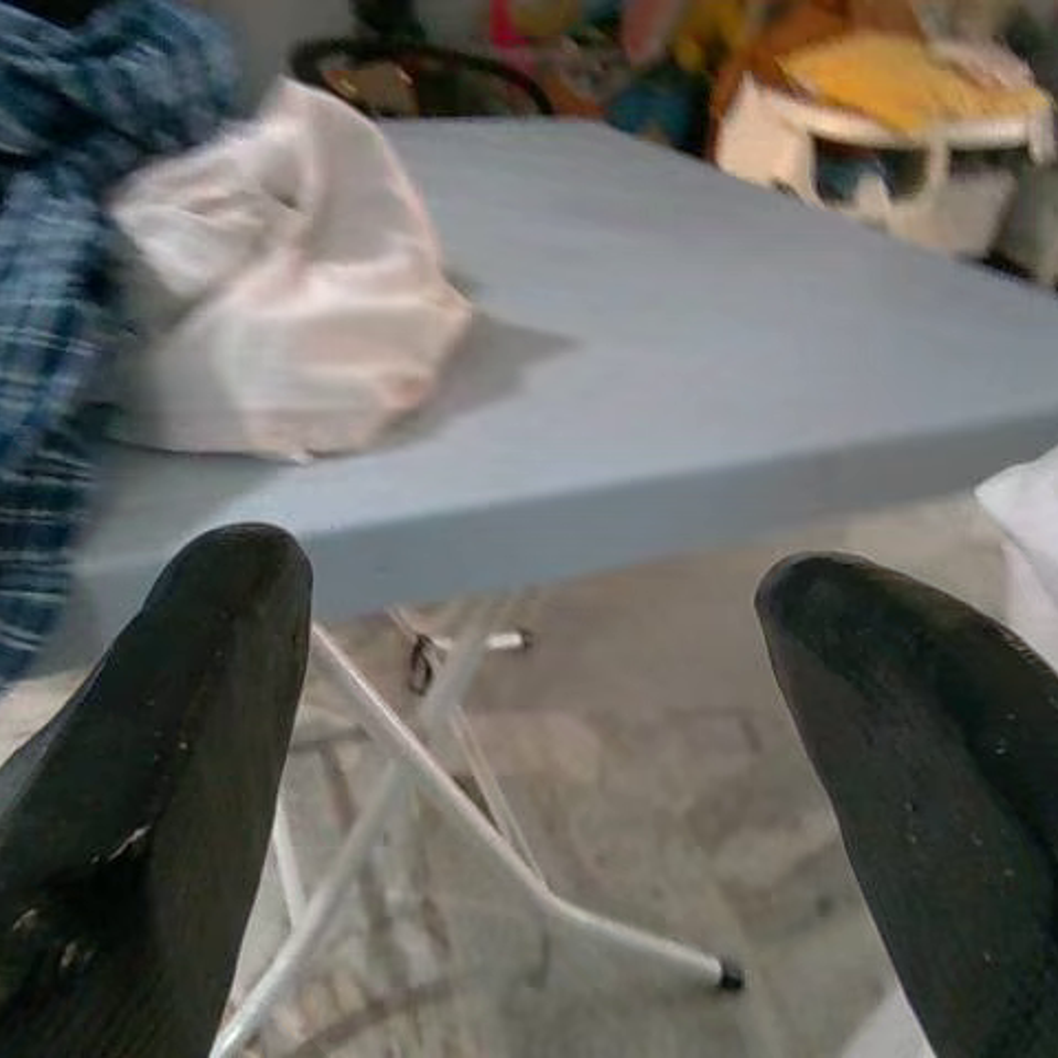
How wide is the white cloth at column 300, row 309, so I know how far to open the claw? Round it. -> Probably around 13 centimetres.
